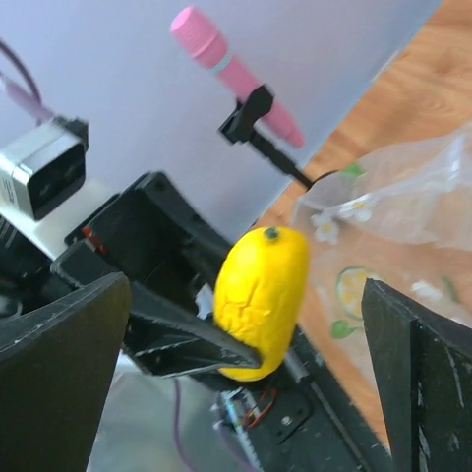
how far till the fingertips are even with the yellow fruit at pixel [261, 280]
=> 3.4 cm.
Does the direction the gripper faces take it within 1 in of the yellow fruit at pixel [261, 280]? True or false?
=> False.
